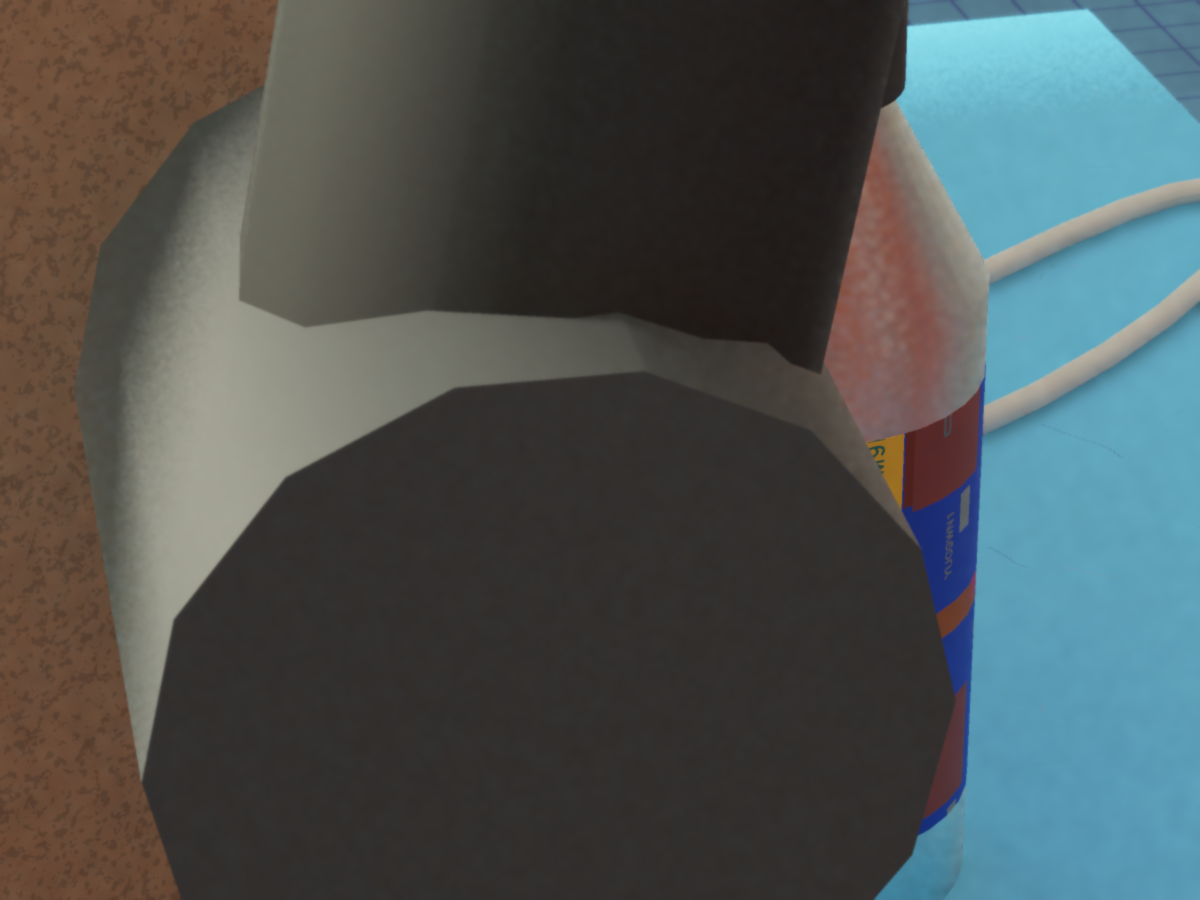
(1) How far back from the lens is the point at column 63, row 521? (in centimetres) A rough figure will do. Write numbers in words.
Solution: forty-seven centimetres
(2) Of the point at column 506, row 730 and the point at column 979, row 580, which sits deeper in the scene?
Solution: the point at column 979, row 580
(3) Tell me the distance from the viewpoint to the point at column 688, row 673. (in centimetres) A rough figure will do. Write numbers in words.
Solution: thirty-eight centimetres
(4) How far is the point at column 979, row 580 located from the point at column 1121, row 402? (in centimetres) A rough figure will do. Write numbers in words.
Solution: eight centimetres
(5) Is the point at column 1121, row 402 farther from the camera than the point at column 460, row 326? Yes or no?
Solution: yes
